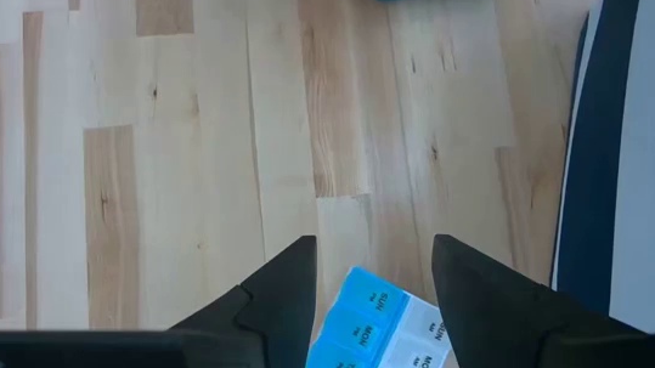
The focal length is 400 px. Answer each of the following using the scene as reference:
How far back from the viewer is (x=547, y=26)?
34.4 cm

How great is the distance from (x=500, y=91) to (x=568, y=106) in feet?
0.206

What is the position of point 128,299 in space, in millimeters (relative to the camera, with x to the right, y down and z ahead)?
(-149, 86, 297)

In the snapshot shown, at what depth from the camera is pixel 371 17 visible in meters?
0.336

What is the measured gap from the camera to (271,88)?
1.063 ft

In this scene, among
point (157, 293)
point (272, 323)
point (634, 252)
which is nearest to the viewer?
point (272, 323)

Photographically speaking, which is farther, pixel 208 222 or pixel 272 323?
pixel 208 222

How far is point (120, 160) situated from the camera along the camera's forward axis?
0.309 meters

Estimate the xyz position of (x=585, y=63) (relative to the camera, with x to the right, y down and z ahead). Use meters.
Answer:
(0.212, -0.099, 0.315)

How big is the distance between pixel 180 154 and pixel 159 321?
0.127 m

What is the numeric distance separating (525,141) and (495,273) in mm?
292

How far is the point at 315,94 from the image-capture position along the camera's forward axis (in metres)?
0.325

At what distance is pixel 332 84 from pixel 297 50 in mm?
41

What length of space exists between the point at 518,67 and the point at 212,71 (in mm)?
262

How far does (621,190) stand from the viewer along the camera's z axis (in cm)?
23.1

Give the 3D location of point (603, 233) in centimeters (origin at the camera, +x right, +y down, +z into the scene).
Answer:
(17.5, 3.2, 24.3)

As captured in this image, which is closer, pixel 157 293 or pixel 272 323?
pixel 272 323

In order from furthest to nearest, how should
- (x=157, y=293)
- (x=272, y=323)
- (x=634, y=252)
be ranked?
1. (x=157, y=293)
2. (x=634, y=252)
3. (x=272, y=323)

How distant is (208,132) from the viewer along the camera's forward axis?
1.037ft

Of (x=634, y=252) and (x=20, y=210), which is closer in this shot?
(x=634, y=252)

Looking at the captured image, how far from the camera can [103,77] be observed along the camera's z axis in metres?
0.316

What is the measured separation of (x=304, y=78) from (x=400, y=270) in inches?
6.88

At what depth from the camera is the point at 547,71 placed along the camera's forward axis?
339 mm
